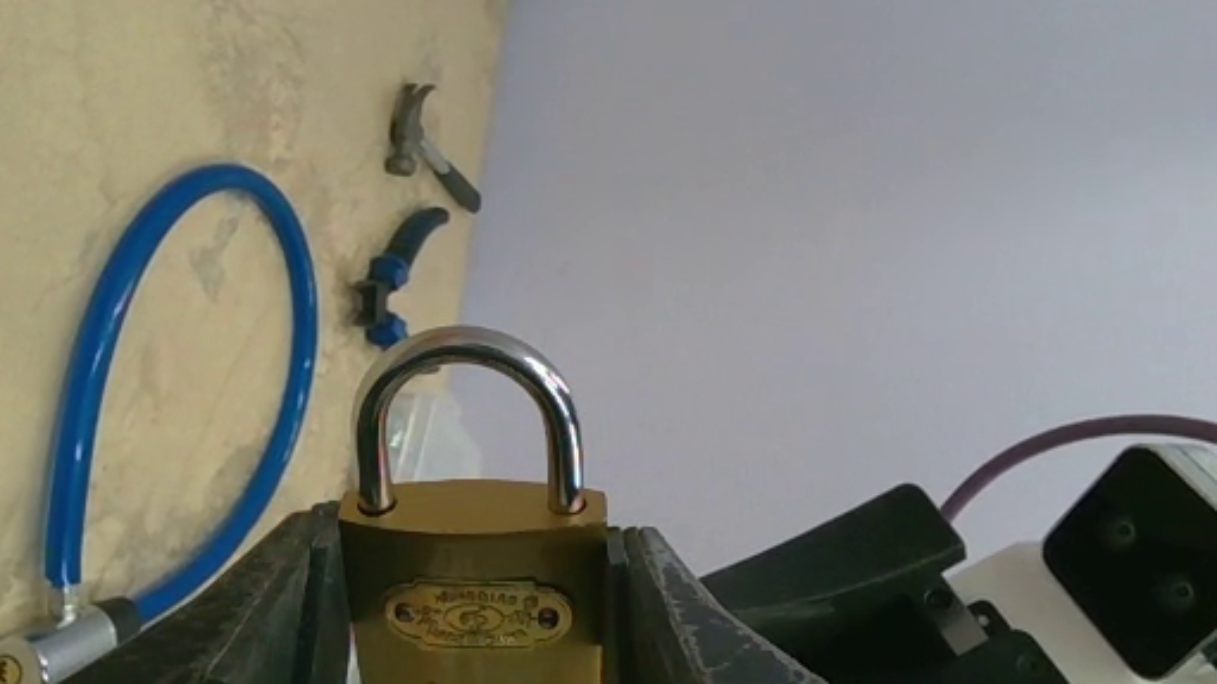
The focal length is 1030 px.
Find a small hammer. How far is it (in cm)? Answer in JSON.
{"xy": [410, 151], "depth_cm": 65.0}
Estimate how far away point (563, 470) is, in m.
0.134
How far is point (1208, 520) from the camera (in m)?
0.219
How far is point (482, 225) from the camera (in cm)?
86.8
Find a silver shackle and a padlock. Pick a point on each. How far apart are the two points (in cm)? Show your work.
Silver shackle: at (446, 346), depth ≈ 12.8 cm
Padlock: at (472, 554), depth ≈ 13.2 cm
Difference across the image ≈ 2.7 cm
Depth difference = 13.2 − 12.8 = 0.4 cm
Straight-line distance = √(difference across the image² + depth difference²) = √(2.7² + 0.4²) = 2.7 cm
